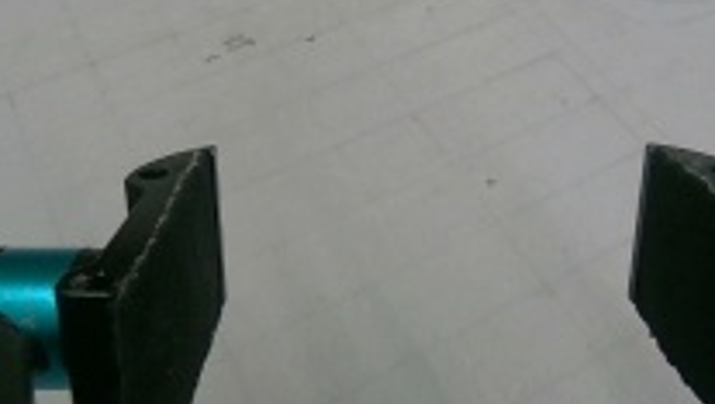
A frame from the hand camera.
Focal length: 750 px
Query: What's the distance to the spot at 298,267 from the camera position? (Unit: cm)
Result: Approximately 17.6 cm.
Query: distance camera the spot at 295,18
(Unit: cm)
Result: Approximately 22.2 cm.
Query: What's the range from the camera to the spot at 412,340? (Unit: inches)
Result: Approximately 6.6 in.
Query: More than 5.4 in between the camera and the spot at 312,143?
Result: Yes.
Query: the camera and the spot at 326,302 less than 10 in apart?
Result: Yes.
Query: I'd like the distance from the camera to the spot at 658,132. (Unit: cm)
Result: Approximately 20.0 cm.
